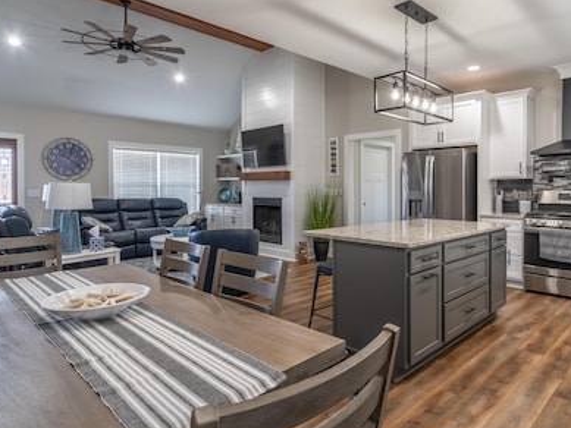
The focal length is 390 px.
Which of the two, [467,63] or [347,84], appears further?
[347,84]

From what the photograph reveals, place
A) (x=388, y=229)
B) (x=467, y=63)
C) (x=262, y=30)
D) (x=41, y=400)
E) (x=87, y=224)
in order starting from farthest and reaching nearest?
(x=87, y=224) > (x=467, y=63) > (x=262, y=30) > (x=388, y=229) > (x=41, y=400)

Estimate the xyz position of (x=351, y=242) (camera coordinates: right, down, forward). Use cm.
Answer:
(46, 19, 264)

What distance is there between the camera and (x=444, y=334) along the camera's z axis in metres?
2.69

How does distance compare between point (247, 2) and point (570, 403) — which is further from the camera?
point (247, 2)

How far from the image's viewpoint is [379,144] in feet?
24.0

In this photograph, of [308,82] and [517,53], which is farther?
[308,82]

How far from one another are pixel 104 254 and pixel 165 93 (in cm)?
373

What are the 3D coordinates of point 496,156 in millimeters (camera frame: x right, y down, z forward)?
(2594, -714, 4554)

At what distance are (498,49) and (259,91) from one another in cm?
391

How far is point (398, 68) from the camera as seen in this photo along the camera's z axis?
4601mm

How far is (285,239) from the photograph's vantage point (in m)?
6.31

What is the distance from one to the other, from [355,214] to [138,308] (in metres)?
5.19

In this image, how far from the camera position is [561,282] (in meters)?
3.88

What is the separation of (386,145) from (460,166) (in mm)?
2968

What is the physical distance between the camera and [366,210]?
6.79m

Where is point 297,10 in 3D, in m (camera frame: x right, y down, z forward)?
(0.11, -1.67, 3.11)

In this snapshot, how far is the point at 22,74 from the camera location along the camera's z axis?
235 inches

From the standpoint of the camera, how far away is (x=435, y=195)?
15.8 ft

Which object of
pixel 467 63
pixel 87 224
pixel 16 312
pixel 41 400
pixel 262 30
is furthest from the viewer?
pixel 87 224

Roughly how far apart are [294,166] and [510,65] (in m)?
3.20

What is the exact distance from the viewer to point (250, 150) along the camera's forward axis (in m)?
6.68

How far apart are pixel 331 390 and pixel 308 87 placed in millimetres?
6051
